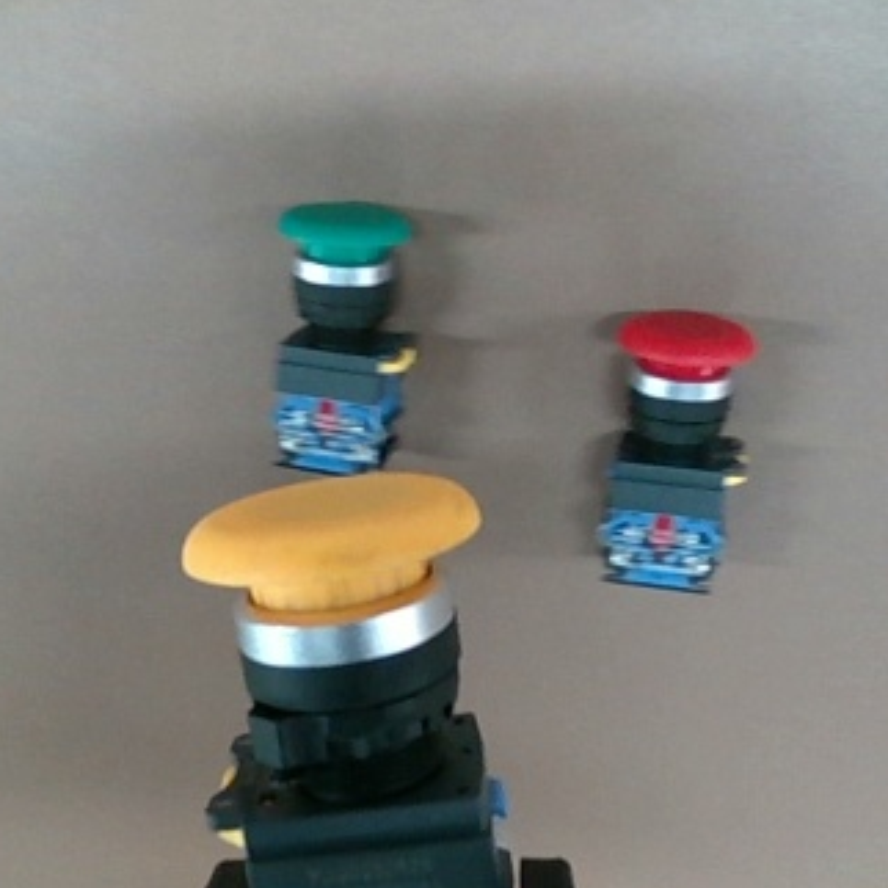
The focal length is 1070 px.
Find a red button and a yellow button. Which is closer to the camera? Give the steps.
Red button: at (679, 343), depth ≈ 29.5 cm
Yellow button: at (324, 547), depth ≈ 14.4 cm
Depths: 14.4 < 29.5
Answer: yellow button
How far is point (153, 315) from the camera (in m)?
0.355
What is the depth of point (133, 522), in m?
0.387
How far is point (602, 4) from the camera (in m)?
0.292
